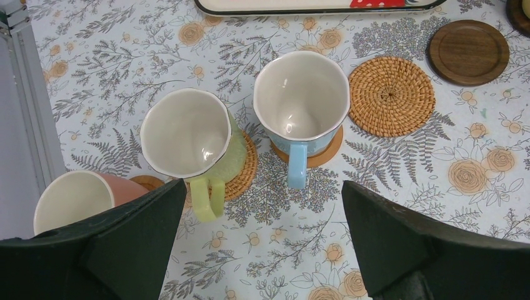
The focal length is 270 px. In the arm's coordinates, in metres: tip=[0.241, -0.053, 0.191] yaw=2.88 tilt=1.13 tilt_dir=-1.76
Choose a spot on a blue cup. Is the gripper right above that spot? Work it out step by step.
Blue cup: pixel (302, 85)
Going straight down, the gripper lands at: (286, 206)
Offset right in the image ≈ 0.024 m
Offset up in the image ≈ 0.118 m
Image right, in the arm's axes = (cos(yaw), sin(yaw)) = (cos(2.88), sin(2.88)) = (-0.966, 0.259)
Image up, in the arm's axes = (-sin(yaw), cos(yaw)) = (-0.259, -0.966)
Move = offset right · image right + offset up · image up = 0.024 · (-0.966, 0.259) + 0.118 · (-0.259, -0.966) = (-0.054, -0.108) m
Target = tip + move = (0.241, -0.053) + (-0.054, -0.108) = (0.187, -0.161) m
Length of the move = √((-0.054)² + (-0.108)²) = 0.121 m
Lined up (within 0.02 m)? 0.121 ≥ 0.02, so no
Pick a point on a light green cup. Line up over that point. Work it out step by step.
Light green cup: pixel (192, 139)
Going straight down, the gripper lands at: (286, 206)
Offset right in the image ≈ -0.106 m
Offset up in the image ≈ 0.075 m
Image right, in the arm's axes = (cos(yaw), sin(yaw)) = (cos(2.88), sin(2.88)) = (-0.966, 0.259)
Image up, in the arm's axes = (-sin(yaw), cos(yaw)) = (-0.259, -0.966)
Move = offset right · image right + offset up · image up = -0.106 · (-0.966, 0.259) + 0.075 · (-0.259, -0.966) = (0.083, -0.100) m
Target = tip + move = (0.241, -0.053) + (0.083, -0.100) = (0.324, -0.153) m
Length of the move = √(0.083² + (-0.100)²) = 0.130 m
Lined up before the move (within 0.02 m)? 0.130 ≥ 0.02, so no
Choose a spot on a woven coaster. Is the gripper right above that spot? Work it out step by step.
Woven coaster: pixel (390, 87)
Going straight down, the gripper lands at: (286, 206)
Offset right in the image ≈ 0.132 m
Offset up in the image ≈ 0.144 m
Image right, in the arm's axes = (cos(yaw), sin(yaw)) = (cos(2.88), sin(2.88)) = (-0.966, 0.259)
Image up, in the arm's axes = (-sin(yaw), cos(yaw)) = (-0.259, -0.966)
Move = offset right · image right + offset up · image up = 0.132 · (-0.966, 0.259) + 0.144 · (-0.259, -0.966) = (-0.165, -0.105) m
Target = tip + move = (0.241, -0.053) + (-0.165, -0.105) = (0.076, -0.158) m
Length of the move = √((-0.165)² + (-0.105)²) = 0.196 m
Lined up (within 0.02 m)? 0.196 ≥ 0.02, so no
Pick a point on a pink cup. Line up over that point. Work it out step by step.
Pink cup: pixel (83, 193)
Going straight down, the gripper lands at: (286, 206)
Offset right in the image ≈ -0.204 m
Offset up in the image ≈ 0.008 m
Image right, in the arm's axes = (cos(yaw), sin(yaw)) = (cos(2.88), sin(2.88)) = (-0.966, 0.259)
Image up, in the arm's axes = (-sin(yaw), cos(yaw)) = (-0.259, -0.966)
Move = offset right · image right + offset up · image up = -0.204 · (-0.966, 0.259) + 0.008 · (-0.259, -0.966) = (0.195, -0.061) m
Target = tip + move = (0.241, -0.053) + (0.195, -0.061) = (0.436, -0.114) m
Length of the move = √(0.195² + (-0.061)²) = 0.204 m
Lined up before the move (within 0.02 m)? 0.204 ≥ 0.02, so no
